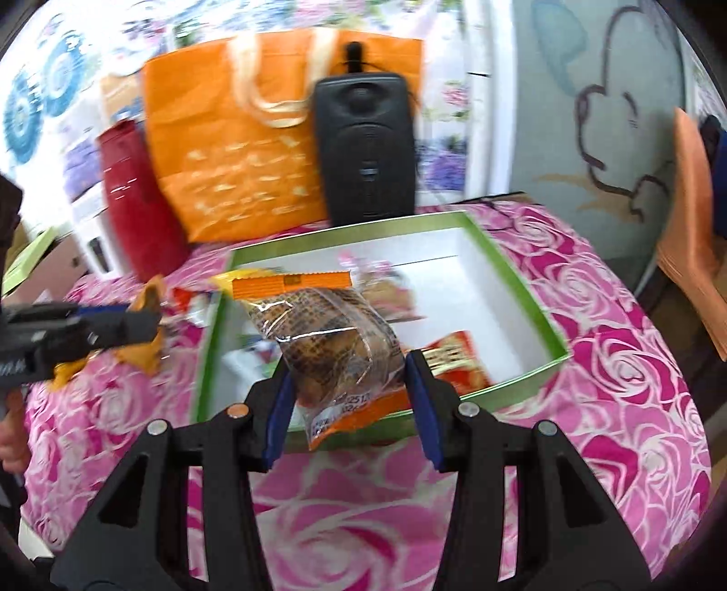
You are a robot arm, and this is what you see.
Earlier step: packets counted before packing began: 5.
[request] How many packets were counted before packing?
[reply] 5 packets
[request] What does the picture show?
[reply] A black gripper holds a clear and orange packet of brown food over a green-rimmed white box on a pink rose-patterned table.
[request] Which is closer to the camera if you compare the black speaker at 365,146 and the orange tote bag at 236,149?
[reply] the black speaker
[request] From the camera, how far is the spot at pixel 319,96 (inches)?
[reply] roughly 10.3 in
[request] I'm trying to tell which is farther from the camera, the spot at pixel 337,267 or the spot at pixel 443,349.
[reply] the spot at pixel 337,267
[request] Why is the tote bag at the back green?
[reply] It isn't green; the tote bag is orange.
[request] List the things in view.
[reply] A gripper, a food packet, a box with more packets in it, a tote bag, a black speaker-like device, a red container, a rose-patterned table, an orange chair and part of another robot arm.
